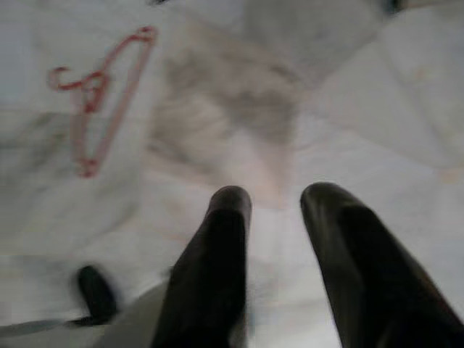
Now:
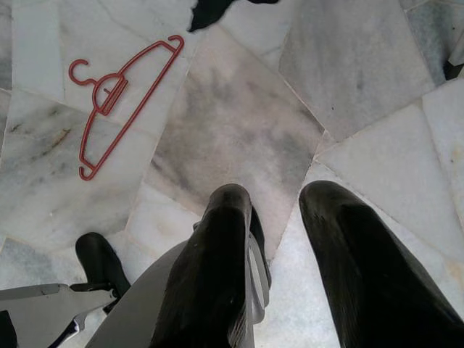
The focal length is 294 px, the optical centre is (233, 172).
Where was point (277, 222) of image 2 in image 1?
[279, 172]
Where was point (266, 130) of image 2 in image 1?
[248, 91]
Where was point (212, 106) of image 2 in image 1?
[194, 81]
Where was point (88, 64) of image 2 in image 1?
[67, 69]
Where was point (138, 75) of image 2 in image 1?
[119, 69]
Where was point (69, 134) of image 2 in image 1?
[64, 138]
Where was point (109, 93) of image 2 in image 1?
[96, 91]
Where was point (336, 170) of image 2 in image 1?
[321, 112]
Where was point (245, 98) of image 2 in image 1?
[222, 67]
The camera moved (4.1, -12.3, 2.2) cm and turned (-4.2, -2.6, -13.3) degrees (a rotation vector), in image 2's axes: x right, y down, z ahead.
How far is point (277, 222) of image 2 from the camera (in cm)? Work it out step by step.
Same point in image 1: (279, 172)
Lens distortion: small
Corrected for the turn = (279, 172) rotated by (4.2, 2.6, 13.3) degrees = (294, 163)
Shift in y = 163 - 222 = -59 px
Pixels from centre = 163 - 172 = -9 px
Depth = (focal length * move down - pixels from centre * move ahead) / shift = (294 * (-12.3) - (-9) * 2.2) / (-59) = (-3616.2 - (-19.8)) / (-59) = -3596.4 / (-59) = 61.0 cm
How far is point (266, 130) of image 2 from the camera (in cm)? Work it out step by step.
Same point in image 1: (248, 91)
Lens distortion: small
Corrected for the turn = (248, 91) rotated by (4.2, 2.6, 13.3) degrees = (283, 74)
Shift in y = 74 - 130 = -56 px
Pixels from centre = 74 - 172 = -98 px
Depth = (focal length * move down - pixels from centre * move ahead) / shift = (294 * (-12.3) - (-98) * 2.2) / (-56) = (-3616.2 - (-215.6)) / (-56) = -3400.6 / (-56) = 60.7 cm
